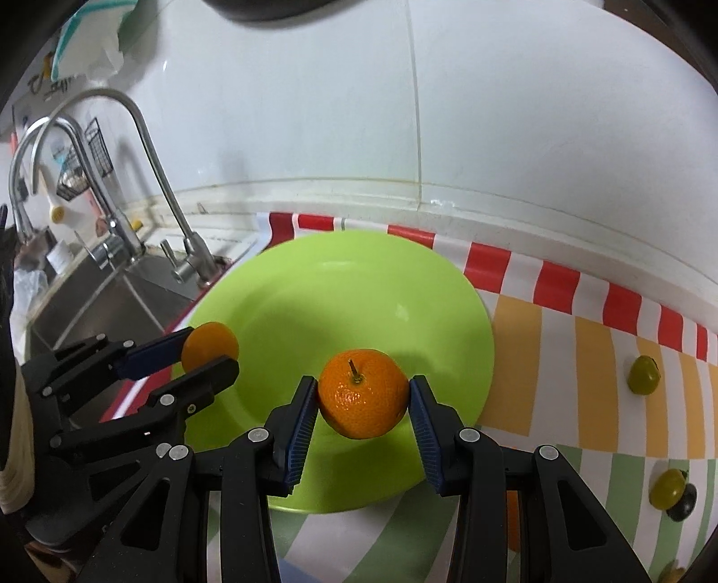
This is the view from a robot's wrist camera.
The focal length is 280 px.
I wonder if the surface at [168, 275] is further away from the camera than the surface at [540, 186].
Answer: yep
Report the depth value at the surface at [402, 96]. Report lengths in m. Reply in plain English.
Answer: 0.160 meters.
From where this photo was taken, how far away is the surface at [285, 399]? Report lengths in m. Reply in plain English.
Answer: The depth is 0.157 meters.
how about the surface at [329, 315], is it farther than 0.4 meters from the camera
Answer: nope
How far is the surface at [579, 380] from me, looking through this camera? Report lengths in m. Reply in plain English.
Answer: 0.139 meters.
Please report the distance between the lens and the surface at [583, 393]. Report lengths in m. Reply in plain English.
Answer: 0.133 meters, roughly.
